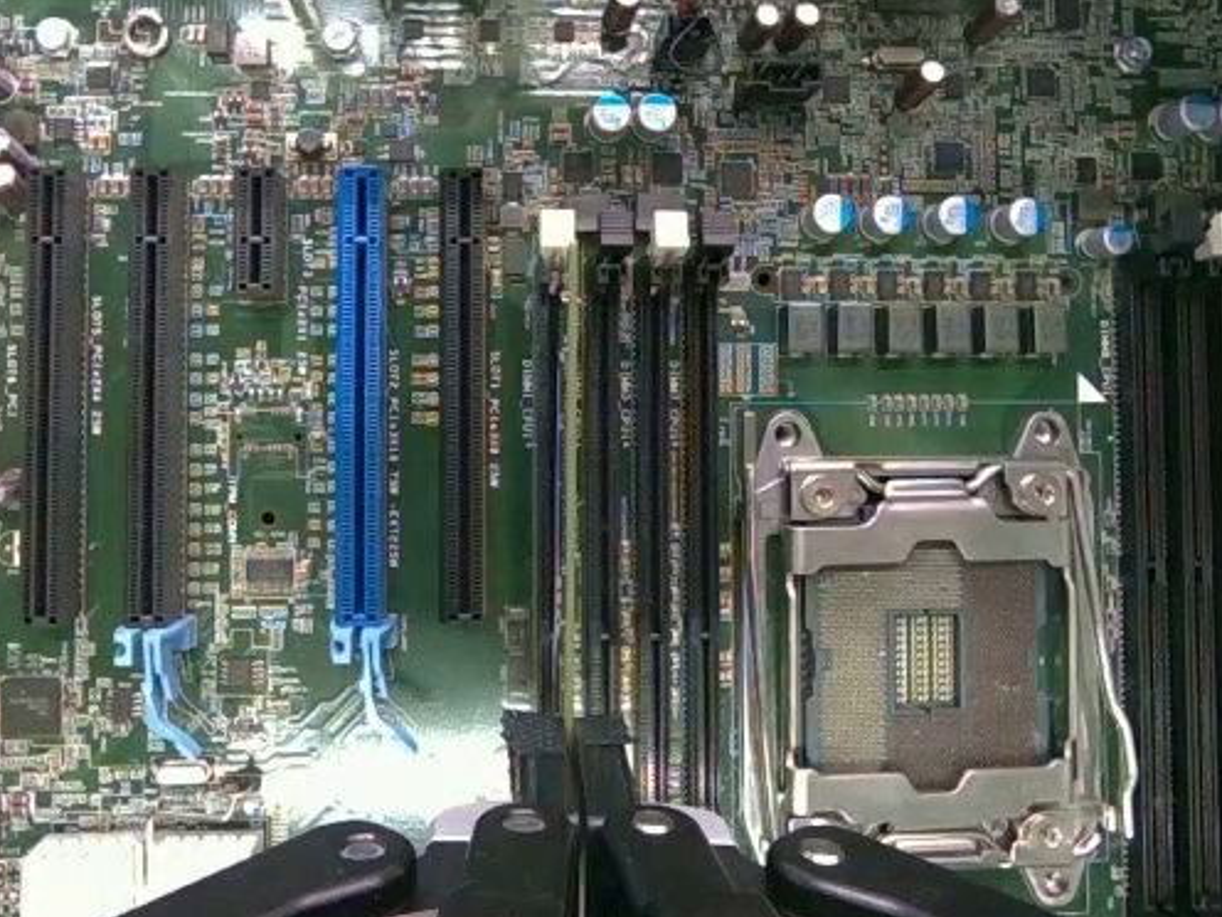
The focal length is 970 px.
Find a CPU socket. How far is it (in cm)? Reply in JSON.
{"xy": [925, 666], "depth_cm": 19.9}
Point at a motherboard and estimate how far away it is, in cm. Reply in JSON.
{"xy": [365, 378], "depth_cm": 19.4}
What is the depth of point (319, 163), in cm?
20.1
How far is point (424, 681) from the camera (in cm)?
19.7
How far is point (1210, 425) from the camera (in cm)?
20.5
